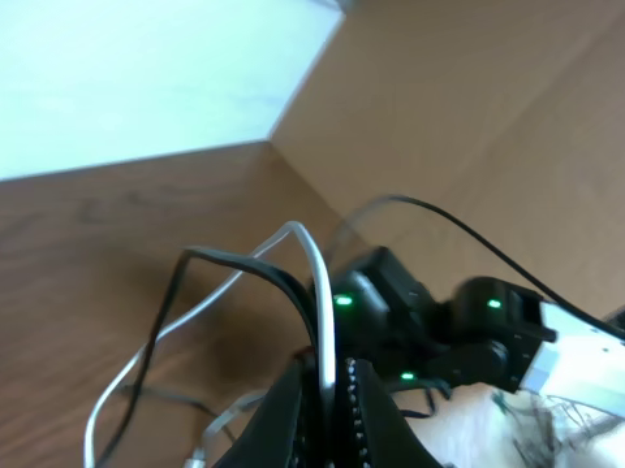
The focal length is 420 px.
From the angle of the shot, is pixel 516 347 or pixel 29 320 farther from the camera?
pixel 29 320

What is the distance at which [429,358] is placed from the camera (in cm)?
32.3

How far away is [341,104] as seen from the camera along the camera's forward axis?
0.96 m

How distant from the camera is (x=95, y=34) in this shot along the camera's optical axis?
522 mm

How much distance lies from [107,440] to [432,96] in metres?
0.80

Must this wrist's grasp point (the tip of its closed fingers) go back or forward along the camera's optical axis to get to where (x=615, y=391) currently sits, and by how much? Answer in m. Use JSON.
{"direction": "forward", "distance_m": 0.196}

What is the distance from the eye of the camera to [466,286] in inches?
13.68

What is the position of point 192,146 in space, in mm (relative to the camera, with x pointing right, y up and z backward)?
(-245, 179, -871)

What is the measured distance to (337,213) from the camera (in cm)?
105.2

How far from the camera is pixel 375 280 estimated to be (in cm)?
33.3

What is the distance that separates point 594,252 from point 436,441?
1.538ft

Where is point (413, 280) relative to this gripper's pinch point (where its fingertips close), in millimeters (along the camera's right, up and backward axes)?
(85, -6, -268)

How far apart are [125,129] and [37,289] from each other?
29.6 cm

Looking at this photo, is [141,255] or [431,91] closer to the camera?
[141,255]

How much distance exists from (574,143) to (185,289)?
72.9cm

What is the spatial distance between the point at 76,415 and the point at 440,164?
0.76 metres

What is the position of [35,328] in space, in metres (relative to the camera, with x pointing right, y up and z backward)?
(-0.308, -0.105, -0.479)

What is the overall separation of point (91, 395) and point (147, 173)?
409 millimetres

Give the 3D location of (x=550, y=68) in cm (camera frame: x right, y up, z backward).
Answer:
(43.2, 30.2, -74.7)

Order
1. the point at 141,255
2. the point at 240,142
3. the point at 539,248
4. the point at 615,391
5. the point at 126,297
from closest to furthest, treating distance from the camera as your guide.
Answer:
the point at 615,391
the point at 126,297
the point at 141,255
the point at 539,248
the point at 240,142

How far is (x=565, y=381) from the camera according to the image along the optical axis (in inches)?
11.69

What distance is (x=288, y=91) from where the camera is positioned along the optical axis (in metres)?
0.99

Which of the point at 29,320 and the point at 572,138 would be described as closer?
the point at 29,320

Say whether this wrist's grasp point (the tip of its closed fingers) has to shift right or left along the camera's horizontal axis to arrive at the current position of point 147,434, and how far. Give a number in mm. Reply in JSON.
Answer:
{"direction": "left", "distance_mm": 184}

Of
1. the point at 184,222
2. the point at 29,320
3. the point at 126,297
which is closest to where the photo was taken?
the point at 29,320

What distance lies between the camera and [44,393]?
0.44m

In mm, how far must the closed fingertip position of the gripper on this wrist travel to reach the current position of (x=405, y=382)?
274
